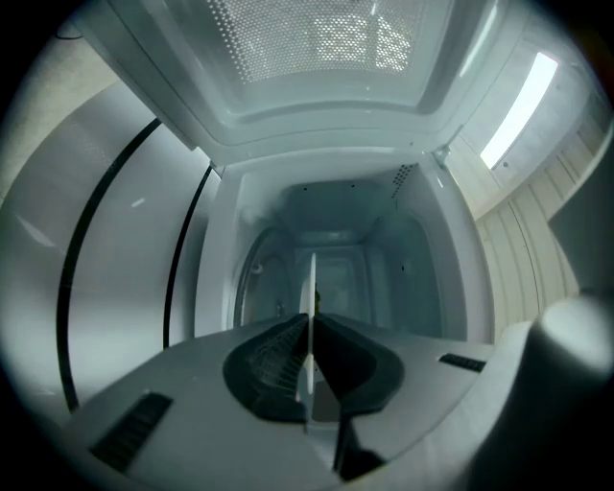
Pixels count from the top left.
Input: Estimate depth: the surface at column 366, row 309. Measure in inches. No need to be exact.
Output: ~11 in.
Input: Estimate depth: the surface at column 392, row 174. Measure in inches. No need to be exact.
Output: ~5 in.
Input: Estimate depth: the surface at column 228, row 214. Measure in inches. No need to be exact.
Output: ~5 in.
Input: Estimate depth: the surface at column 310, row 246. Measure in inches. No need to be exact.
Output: ~14 in.
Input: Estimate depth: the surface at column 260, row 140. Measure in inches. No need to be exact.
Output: ~4 in.
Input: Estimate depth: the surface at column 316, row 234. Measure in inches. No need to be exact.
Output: ~12 in.
